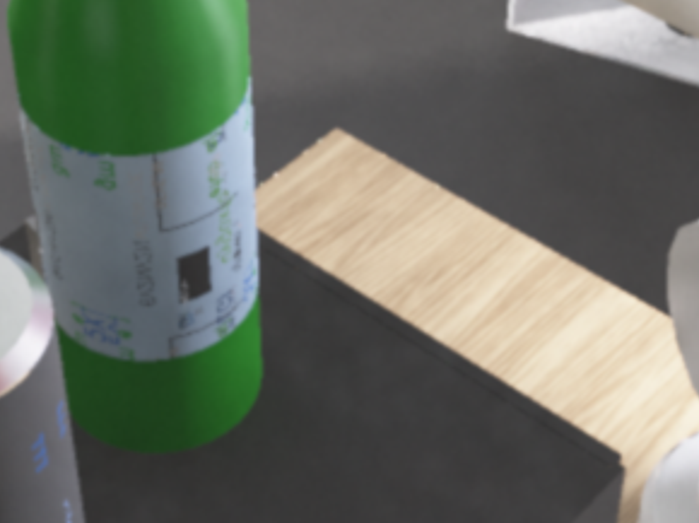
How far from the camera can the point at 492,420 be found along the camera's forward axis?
1.896ft

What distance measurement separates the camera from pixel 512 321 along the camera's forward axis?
94.2 centimetres

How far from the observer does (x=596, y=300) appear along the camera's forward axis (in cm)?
95.2

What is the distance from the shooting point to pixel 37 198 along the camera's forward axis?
20.43 inches

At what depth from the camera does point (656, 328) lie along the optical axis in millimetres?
939

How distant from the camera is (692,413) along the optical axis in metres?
0.902

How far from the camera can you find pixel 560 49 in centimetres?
229.0

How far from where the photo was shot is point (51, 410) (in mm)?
434
